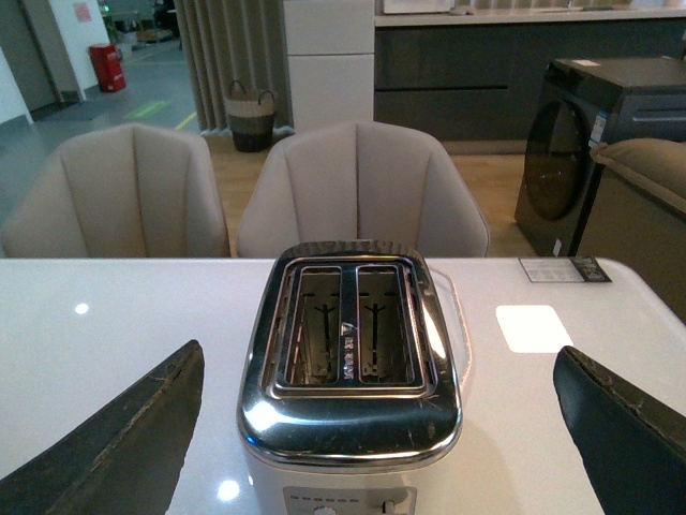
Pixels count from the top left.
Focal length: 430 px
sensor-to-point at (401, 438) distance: 25.7 centimetres
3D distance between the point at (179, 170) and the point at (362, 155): 39.7 centimetres
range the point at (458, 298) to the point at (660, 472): 60.4 centimetres
